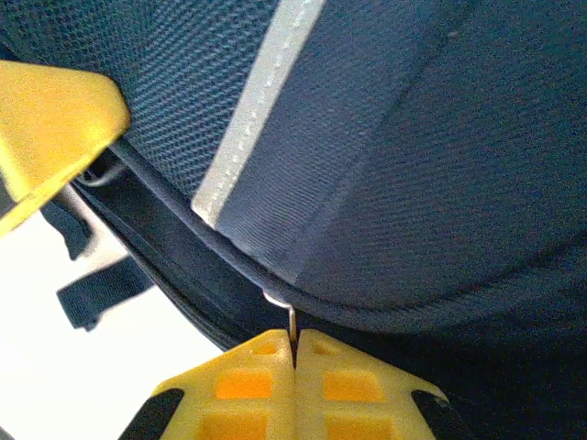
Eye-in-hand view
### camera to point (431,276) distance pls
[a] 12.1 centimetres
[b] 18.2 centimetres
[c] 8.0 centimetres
c

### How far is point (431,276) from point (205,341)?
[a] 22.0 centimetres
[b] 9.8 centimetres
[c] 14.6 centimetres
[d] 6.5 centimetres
c

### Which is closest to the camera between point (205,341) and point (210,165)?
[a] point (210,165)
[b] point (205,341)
a

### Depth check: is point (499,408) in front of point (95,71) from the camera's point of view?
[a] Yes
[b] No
a

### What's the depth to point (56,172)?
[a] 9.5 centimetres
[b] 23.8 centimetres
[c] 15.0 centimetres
a

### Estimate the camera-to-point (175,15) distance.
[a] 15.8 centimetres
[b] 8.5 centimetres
b

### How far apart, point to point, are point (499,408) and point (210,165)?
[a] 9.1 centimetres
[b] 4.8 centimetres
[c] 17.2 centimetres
a

